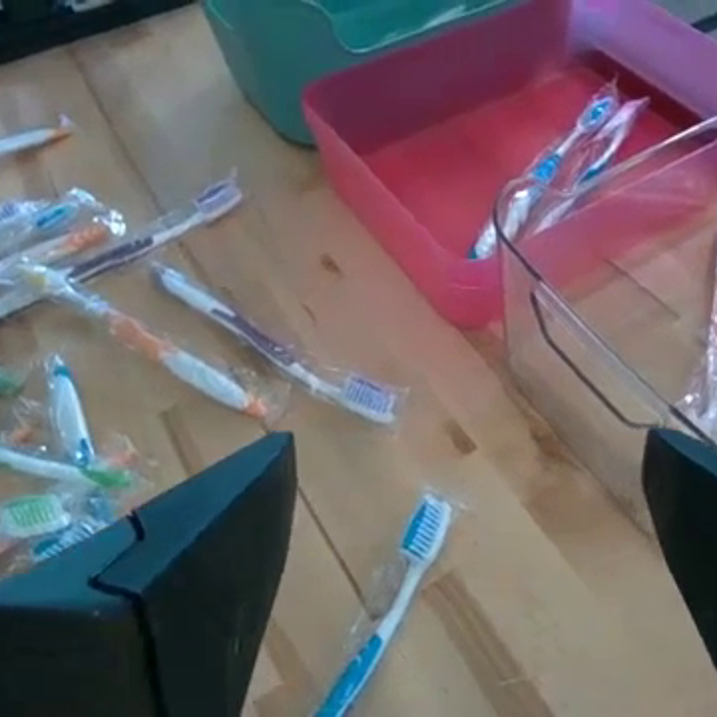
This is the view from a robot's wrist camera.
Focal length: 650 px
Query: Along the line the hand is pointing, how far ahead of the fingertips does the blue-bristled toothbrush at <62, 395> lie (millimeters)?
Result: around 218 millimeters
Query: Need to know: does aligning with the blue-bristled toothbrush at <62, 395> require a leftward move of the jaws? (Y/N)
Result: Y
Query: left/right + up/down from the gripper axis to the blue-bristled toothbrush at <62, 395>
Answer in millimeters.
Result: left 203 millimeters and down 86 millimeters
